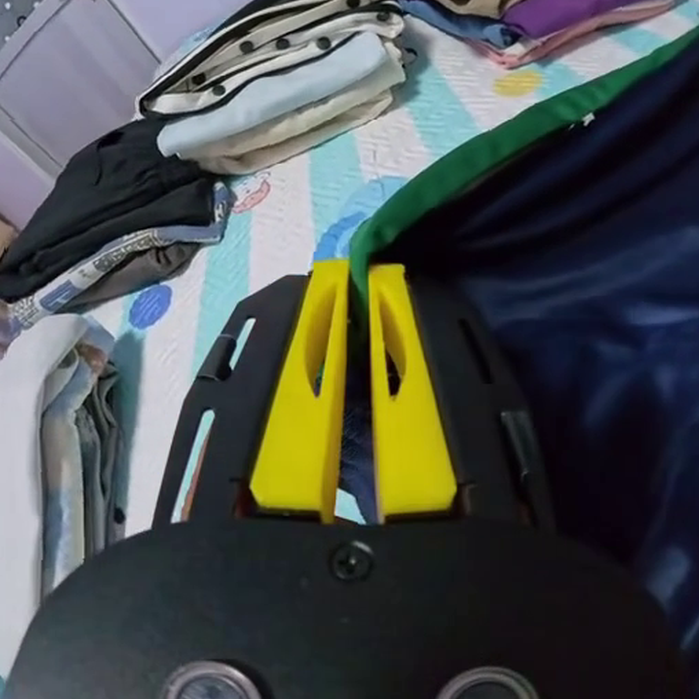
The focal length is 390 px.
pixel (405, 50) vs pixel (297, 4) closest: pixel (297, 4)
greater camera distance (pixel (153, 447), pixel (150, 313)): pixel (150, 313)
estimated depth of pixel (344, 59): 575 millimeters
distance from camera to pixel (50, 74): 1592 millimeters
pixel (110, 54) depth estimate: 1617 millimeters
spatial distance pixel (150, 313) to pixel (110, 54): 2175 millimeters
